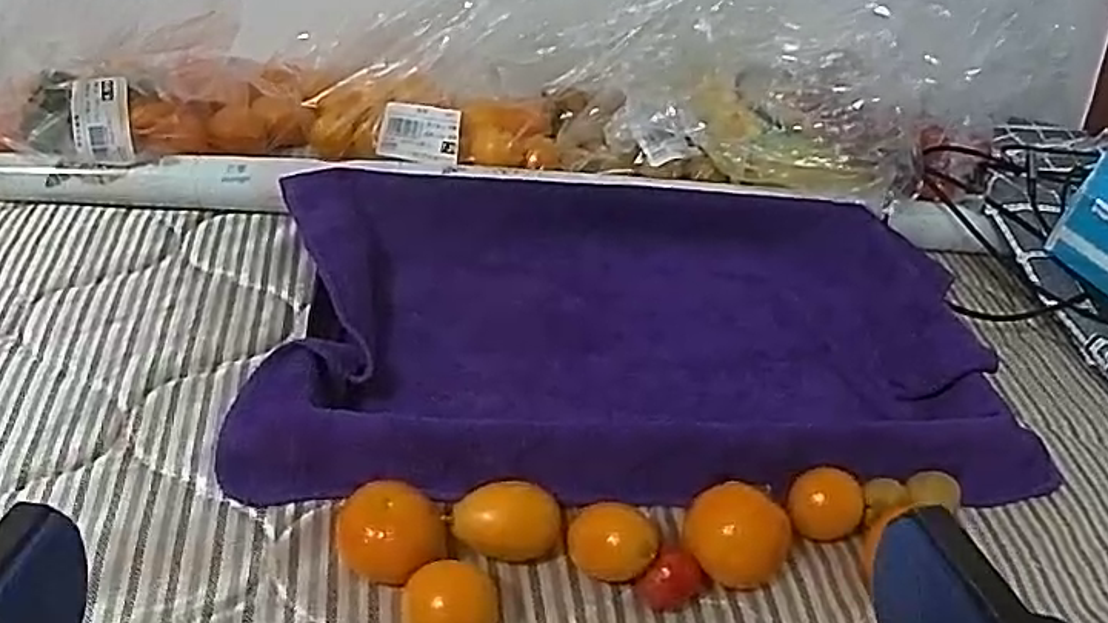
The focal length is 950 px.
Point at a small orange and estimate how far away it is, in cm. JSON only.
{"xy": [391, 531], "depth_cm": 34.1}
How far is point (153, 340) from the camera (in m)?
0.46
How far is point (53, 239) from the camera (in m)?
0.53
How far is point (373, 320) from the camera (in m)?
0.46
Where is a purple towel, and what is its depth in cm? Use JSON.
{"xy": [648, 343], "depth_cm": 48.5}
